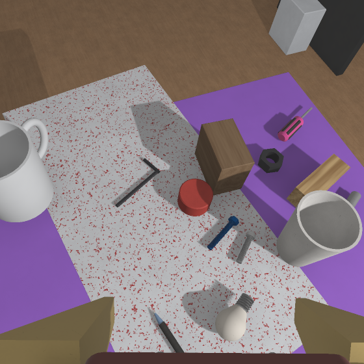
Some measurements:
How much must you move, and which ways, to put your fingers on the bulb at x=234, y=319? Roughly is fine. 4 cm to the right / 12 cm down / 19 cm forward
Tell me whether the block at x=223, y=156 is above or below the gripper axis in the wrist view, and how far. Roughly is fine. 5 cm up
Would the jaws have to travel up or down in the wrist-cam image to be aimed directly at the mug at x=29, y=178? up
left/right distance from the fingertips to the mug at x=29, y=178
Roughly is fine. 18 cm to the left
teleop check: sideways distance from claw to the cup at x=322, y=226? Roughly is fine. 16 cm to the right
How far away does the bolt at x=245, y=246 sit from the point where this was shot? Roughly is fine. 43 cm
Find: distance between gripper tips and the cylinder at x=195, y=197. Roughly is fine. 28 cm
